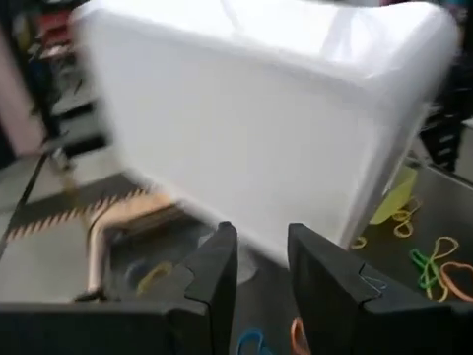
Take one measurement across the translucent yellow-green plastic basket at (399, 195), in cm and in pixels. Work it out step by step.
True size ≈ 12.0 cm
Edges: (383, 221), (413, 168)
Apparent size = √((413 - 383)² + (221 - 168)²) = 61 px
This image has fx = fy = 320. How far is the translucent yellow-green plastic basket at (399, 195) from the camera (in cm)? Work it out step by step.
Distance from the camera = focal length × true size / apparent size = 320 × 12.0 / 61 = 63.0 cm
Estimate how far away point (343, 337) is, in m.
0.065
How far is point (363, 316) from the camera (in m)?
0.057
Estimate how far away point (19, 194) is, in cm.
293.7
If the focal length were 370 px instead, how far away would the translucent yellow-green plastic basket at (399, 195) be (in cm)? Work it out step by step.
Distance from the camera = focal length × true size / apparent size = 370 × 12.0 / 61 = 72.8 cm
